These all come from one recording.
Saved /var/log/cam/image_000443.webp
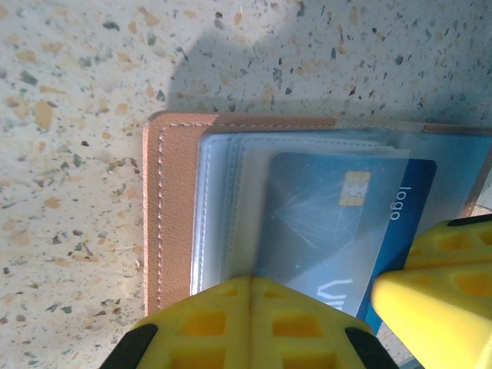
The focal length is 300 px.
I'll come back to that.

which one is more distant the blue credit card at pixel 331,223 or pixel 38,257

the blue credit card at pixel 331,223

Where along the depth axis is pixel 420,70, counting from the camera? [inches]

4.4 inches

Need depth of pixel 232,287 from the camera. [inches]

3.2 inches

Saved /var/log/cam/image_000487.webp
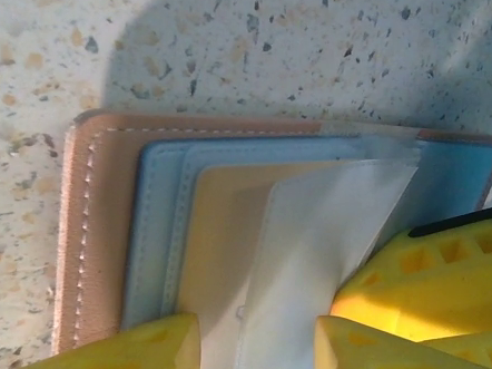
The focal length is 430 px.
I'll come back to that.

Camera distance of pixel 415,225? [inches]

5.8 inches

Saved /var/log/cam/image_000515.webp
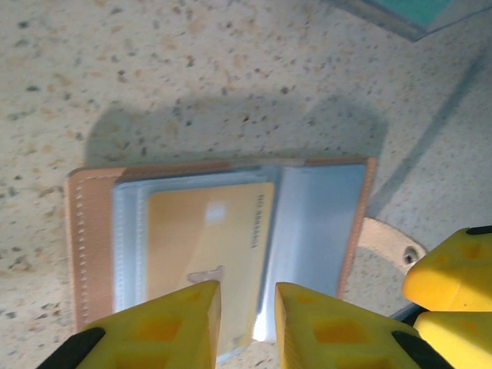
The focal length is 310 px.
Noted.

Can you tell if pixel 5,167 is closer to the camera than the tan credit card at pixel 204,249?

yep

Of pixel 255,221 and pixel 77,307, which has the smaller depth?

pixel 77,307

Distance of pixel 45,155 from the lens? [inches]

3.5 inches

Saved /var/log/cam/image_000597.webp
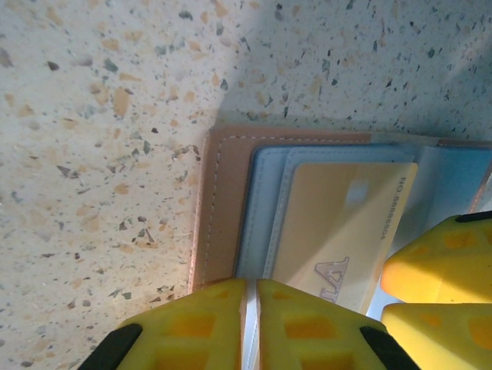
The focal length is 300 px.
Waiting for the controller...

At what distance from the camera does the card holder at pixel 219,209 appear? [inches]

3.2 inches

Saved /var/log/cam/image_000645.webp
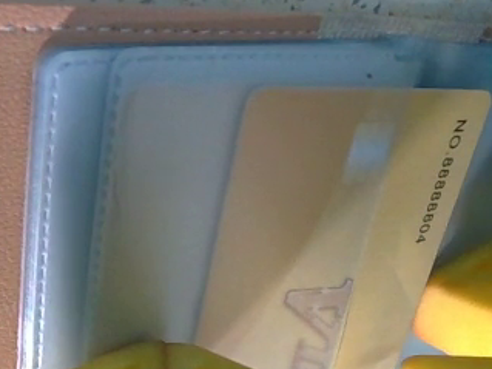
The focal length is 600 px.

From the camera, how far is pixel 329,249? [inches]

4.3 inches

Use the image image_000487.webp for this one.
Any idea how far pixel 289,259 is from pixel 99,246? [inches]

1.9 inches

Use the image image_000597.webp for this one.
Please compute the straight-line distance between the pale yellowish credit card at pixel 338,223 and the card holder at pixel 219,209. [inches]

1.6 inches

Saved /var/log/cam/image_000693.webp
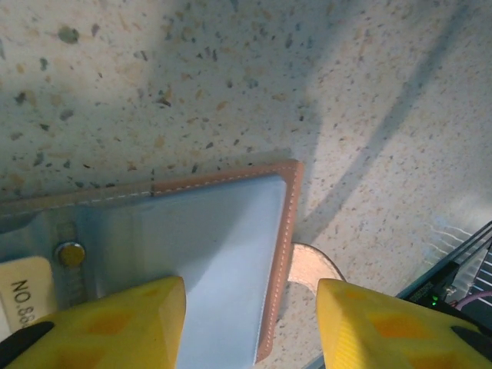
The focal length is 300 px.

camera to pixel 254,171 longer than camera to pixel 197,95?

yep

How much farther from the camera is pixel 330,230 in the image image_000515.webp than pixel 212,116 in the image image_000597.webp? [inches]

3.6 inches

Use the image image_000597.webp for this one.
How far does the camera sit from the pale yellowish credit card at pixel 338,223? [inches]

3.9 inches

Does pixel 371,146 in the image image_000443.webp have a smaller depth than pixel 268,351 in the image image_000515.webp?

yep

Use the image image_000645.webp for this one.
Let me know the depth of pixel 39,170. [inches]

2.9 inches

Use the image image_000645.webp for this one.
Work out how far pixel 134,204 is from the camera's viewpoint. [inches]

3.3 inches

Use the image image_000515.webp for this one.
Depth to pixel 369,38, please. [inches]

6.2 inches

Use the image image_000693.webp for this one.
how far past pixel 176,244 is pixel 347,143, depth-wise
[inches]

2.0 inches

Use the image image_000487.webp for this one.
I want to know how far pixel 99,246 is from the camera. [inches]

3.1 inches

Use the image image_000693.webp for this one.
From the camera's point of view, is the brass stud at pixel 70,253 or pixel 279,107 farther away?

pixel 279,107

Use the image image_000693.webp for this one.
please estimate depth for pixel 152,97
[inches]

3.0 inches

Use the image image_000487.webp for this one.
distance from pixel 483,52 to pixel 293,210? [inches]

3.8 inches

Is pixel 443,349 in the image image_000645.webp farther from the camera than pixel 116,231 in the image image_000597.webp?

yep

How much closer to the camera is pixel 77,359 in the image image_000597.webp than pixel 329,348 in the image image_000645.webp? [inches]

1.6 inches

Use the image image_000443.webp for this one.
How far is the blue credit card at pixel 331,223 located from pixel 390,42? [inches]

2.5 inches

